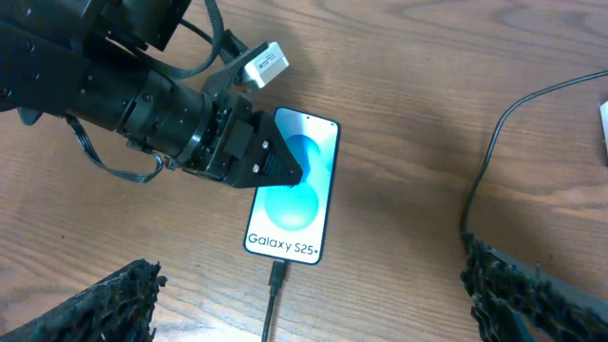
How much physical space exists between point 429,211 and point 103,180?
357 mm

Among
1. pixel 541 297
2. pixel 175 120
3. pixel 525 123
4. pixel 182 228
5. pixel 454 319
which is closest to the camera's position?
pixel 541 297

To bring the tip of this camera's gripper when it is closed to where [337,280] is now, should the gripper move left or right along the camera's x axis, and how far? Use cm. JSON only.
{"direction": "right", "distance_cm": 3.5}

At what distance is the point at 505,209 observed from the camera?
1.021 ft

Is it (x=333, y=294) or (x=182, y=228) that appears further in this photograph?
(x=182, y=228)

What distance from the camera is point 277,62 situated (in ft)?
0.862

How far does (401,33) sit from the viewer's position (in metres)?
0.404

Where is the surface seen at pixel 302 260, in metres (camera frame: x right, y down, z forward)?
(0.001, 0.086, 0.292)

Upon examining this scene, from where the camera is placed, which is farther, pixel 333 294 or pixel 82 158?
pixel 82 158

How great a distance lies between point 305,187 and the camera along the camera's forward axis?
316mm

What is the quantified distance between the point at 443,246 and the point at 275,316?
0.174 metres

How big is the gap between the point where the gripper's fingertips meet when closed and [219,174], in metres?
0.145

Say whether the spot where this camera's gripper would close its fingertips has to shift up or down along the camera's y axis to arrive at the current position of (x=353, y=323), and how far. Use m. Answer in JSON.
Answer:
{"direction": "down", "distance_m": 0.105}

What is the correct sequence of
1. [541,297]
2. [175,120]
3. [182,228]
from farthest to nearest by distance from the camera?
[182,228] → [175,120] → [541,297]

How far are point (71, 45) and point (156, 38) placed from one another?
4.8 centimetres

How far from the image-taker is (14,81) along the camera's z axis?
0.490 ft

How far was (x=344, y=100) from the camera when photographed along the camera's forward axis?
36.9 centimetres

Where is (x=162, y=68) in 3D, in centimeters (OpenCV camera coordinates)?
(-9.8, -7.2, 21.7)

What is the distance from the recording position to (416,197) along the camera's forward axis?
32.0 centimetres

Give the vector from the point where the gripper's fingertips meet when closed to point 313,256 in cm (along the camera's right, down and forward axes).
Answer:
(1.1, 4.7, 19.8)

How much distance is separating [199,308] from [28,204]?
0.229m

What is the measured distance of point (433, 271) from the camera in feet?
0.958

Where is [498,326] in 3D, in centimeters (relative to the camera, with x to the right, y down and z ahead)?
(5.3, 4.2, 8.2)

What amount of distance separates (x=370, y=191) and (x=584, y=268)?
8.20 inches

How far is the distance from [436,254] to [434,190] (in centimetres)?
6.5

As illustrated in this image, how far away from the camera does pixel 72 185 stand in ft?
1.127

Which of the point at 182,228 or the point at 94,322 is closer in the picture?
the point at 94,322
